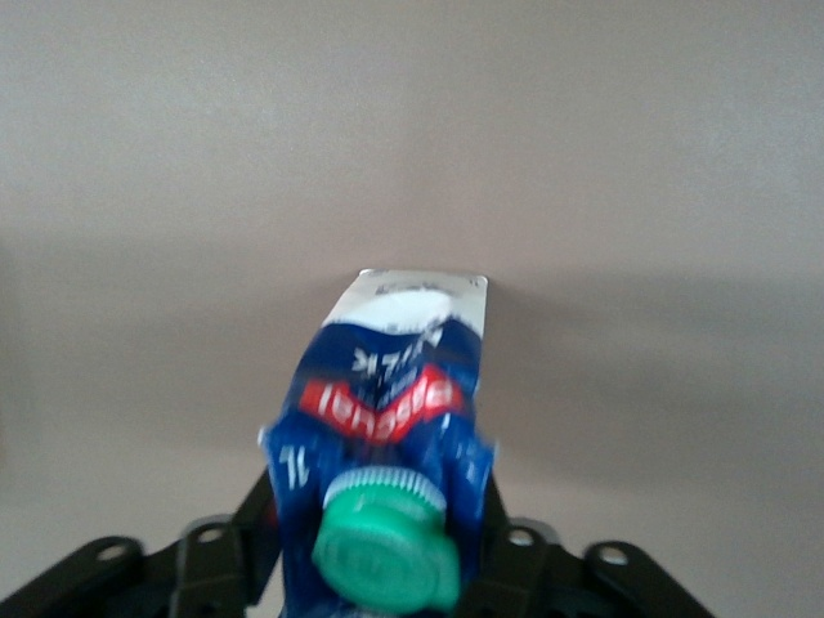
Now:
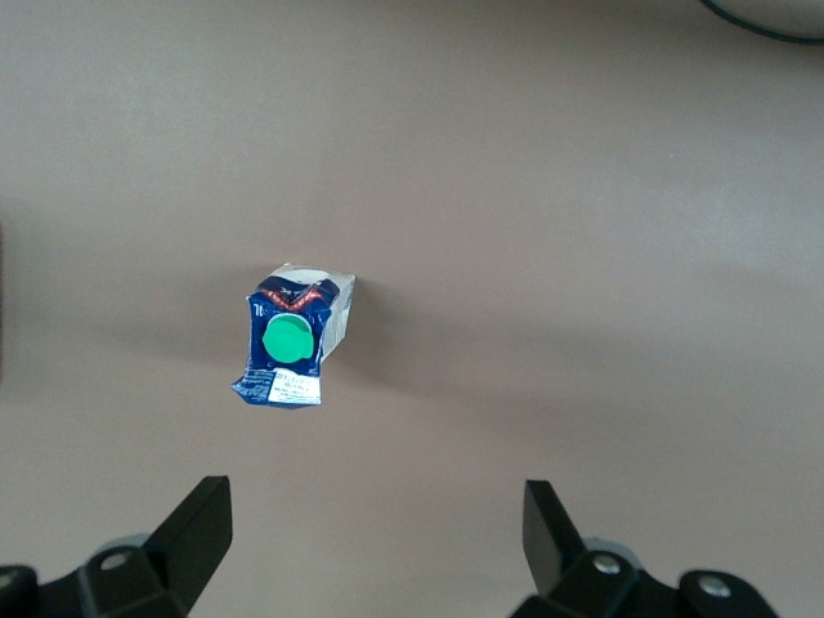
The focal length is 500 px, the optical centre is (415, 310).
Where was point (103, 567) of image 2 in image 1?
on the gripper
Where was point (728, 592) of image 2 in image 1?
on the gripper
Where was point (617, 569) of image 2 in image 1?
on the gripper
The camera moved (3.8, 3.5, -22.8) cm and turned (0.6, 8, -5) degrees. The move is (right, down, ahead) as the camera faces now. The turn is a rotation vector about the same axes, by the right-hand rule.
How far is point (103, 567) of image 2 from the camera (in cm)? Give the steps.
Match in image 1: it moves with the camera, so can't triangulate
Estimated depth ≈ 10.4 cm
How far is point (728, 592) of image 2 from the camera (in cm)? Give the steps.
Match in image 1: it moves with the camera, so can't triangulate
Estimated depth ≈ 9.3 cm
